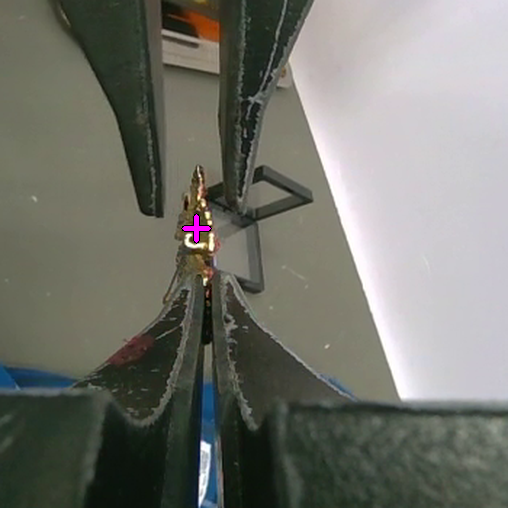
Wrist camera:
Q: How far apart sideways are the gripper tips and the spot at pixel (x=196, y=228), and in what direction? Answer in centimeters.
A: left 0.3
